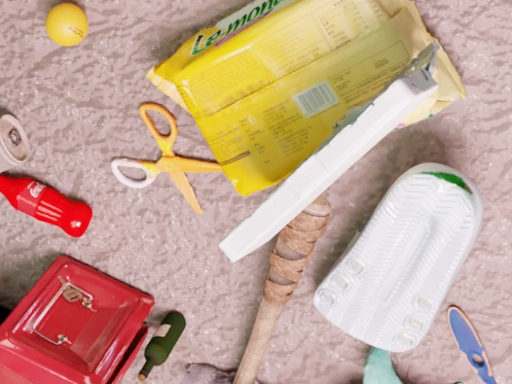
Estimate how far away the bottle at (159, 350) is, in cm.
96.8
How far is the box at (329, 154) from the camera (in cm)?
72.0
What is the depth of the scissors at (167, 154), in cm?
93.2
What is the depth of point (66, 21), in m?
0.868
